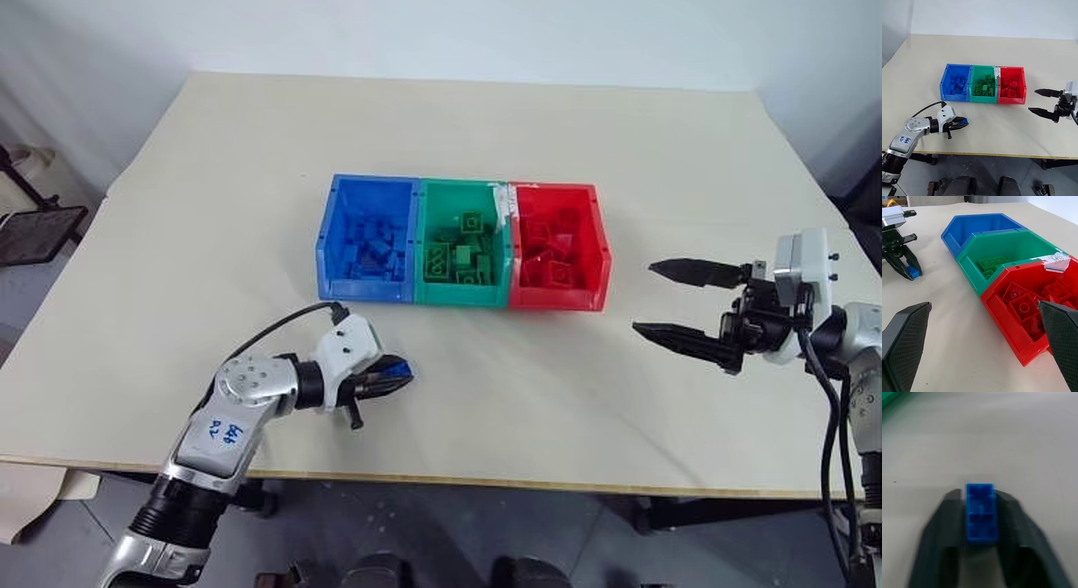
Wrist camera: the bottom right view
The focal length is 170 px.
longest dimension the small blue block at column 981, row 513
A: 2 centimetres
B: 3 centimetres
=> B
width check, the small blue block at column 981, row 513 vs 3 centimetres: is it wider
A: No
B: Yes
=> A
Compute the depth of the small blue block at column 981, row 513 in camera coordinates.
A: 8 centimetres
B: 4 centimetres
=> A
